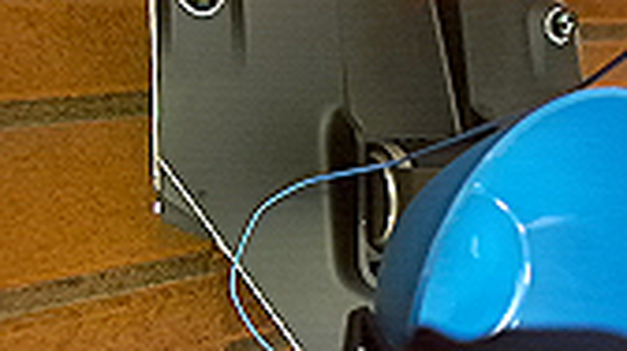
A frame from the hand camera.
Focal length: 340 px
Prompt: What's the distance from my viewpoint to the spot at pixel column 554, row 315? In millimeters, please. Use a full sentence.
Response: Measured from the camera, the spot at pixel column 554, row 315 is 173 millimetres away.

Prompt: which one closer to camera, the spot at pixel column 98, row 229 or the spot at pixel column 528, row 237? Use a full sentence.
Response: Weighing the spot at pixel column 98, row 229 against the spot at pixel column 528, row 237 for camera distance, the nearer is the spot at pixel column 528, row 237.

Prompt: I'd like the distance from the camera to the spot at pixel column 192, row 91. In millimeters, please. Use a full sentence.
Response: The spot at pixel column 192, row 91 has a depth from the camera of 391 millimetres.

